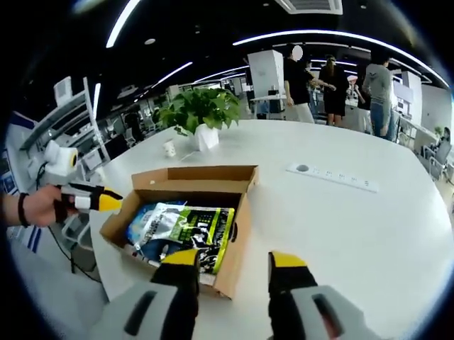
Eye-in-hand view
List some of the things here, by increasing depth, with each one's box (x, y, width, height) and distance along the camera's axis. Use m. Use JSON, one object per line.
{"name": "brown cardboard box", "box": [100, 166, 158, 132], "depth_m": 0.261}
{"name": "blue plastic package", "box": [126, 201, 59, 43], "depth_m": 0.284}
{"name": "white power strip", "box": [287, 163, 92, 30], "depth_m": 0.401}
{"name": "green potted plant", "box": [159, 89, 81, 62], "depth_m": 0.552}
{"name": "white paper cup", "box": [163, 140, 13, 17], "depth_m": 0.683}
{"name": "office chair", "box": [125, 128, 11, 20], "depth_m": 3.935}

